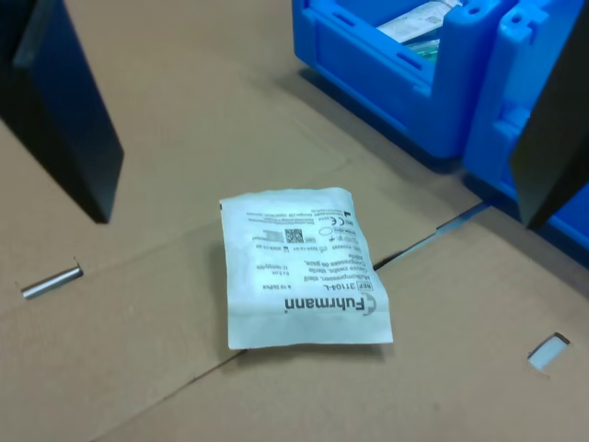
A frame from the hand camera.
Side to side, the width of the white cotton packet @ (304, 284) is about 2.6 inches.
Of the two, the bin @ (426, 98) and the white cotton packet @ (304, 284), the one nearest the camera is the white cotton packet.
